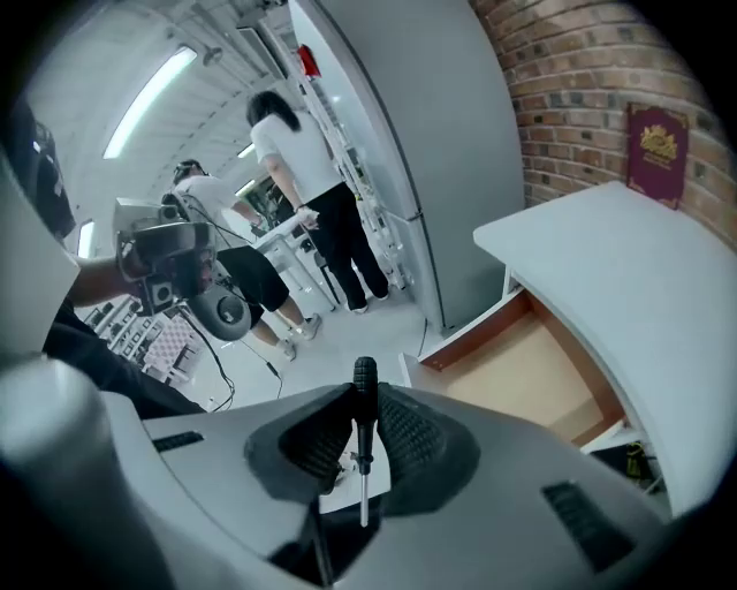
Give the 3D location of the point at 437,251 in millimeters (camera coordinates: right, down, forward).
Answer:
(266, -173, 616)

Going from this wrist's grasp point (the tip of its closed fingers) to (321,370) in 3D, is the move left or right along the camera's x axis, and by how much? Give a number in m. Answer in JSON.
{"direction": "left", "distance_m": 0.291}

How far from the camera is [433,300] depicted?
773mm

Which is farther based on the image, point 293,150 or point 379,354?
point 379,354

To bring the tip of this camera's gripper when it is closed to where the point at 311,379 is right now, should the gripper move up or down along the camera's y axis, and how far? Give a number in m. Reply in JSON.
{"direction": "down", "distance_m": 0.497}

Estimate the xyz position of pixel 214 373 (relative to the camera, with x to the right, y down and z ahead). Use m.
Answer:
(-1.784, 0.898, 1.565)

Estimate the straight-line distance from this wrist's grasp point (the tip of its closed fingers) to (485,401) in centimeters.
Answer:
37.5

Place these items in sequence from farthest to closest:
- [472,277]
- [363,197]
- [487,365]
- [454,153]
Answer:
1. [363,197]
2. [472,277]
3. [454,153]
4. [487,365]

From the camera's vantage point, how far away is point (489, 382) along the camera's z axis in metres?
0.317

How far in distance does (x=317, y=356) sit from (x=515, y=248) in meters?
1.251

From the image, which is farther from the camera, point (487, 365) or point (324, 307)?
point (324, 307)

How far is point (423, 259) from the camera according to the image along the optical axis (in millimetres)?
637

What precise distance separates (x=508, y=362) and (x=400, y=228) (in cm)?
58.6

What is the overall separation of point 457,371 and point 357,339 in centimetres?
83.4

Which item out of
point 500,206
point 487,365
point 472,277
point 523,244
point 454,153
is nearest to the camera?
point 523,244

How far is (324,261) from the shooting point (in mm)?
1329

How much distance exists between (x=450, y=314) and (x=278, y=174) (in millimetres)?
1061

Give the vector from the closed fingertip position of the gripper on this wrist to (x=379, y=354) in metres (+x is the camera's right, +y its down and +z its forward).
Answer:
(0.086, 0.290, 0.915)

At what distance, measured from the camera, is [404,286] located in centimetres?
132.2

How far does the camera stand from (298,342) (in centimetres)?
136.9

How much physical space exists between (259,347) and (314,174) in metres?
1.581

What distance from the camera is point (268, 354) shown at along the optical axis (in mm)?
1411

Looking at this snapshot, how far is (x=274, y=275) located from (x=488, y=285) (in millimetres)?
1193

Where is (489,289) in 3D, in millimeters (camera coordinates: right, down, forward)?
(640, -41, 790)

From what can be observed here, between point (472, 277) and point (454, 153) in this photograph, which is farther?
point (472, 277)

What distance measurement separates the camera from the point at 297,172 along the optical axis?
2.152ft

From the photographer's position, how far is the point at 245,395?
46.58 inches
